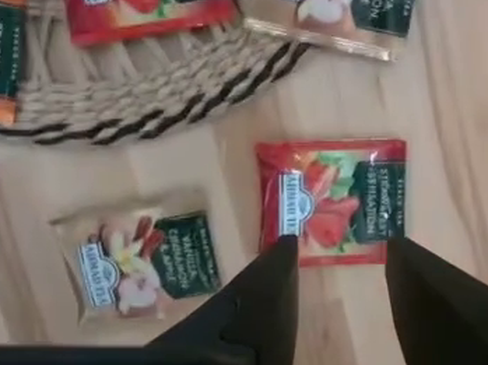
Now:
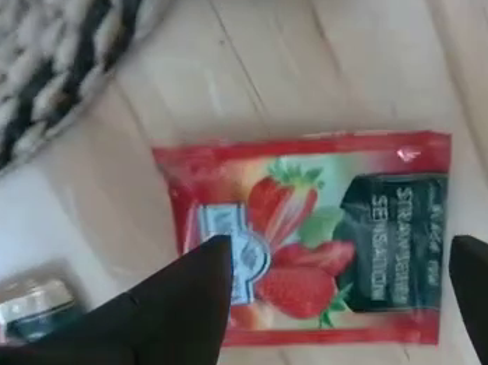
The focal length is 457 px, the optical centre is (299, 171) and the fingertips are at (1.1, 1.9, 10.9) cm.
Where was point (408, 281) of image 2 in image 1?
[386, 223]
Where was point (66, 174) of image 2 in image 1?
[226, 133]
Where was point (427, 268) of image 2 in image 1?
[396, 216]
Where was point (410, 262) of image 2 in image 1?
[387, 212]
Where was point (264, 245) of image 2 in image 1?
[311, 198]
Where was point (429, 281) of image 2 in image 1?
[398, 224]
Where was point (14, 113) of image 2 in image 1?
[217, 93]
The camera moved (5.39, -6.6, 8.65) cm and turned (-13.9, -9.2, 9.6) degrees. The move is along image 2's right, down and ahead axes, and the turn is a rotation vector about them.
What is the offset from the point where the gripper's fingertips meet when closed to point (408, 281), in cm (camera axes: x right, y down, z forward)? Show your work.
Match in image 1: (386, 223)
Lens distortion: small
With the camera's turn undone = (386, 223) rotated by (13.9, 9.2, -9.6) degrees = (464, 89)
Parallax in y = 89 − 281 = -192 px
Pixels from centre = 89 − 171 = -82 px
Depth = (focal length × move down − pixels from centre × move ahead) ÷ parallax = (457 × (-6.6) − (-82) × 8.65) ÷ (-192) = (-3016.2 − (-709.3)) ÷ (-192) = -2306.9 ÷ (-192) = 12.0 cm
Right of the camera = (x − centre x) × depth ÷ focal length = (408 − 299) × 12.0 ÷ 457 = 2.9 cm
Down from the camera = (y − centre y) × depth ÷ focal length = (281 − 171) × 12.0 ÷ 457 = 2.9 cm
From the fingertips = (right, down, depth) − fingertips = (2.9, 2.9, 12.0) − (1.1, 1.9, 10.9) = (1.8, 1.0, 1.1) cm
Between the fingers? maybe
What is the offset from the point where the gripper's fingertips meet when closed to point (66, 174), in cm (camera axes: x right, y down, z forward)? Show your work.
Match in image 1: (226, 133)
Lens distortion: small
With the camera's turn undone = (226, 133) rotated by (13.9, 9.2, -9.6) degrees = (283, 26)
Parallax in x = 283 − 66 = 217 px
Pixels from centre = 283 − 299 = -16 px
Depth = (focal length × move right − pixels from centre × move ahead) ÷ parallax = (457 × 5.39 − (-16) × 8.65) ÷ 217 = (2463.23 − (-138.4)) ÷ 217 = 2601.63 ÷ 217 = 12.0 cm
Right of the camera = (x − centre x) × depth ÷ focal length = (66 − 299) × 12.0 ÷ 457 = -6.1 cm
Down from the camera = (y − centre y) × depth ÷ focal length = (174 − 171) × 12.0 ÷ 457 = 0.1 cm
From the fingertips = (right, down, depth) − fingertips = (-6.1, 0.1, 12.0) − (1.1, 1.9, 10.9) = (-7.2, -1.8, 1.1) cm
Between the fingers? no
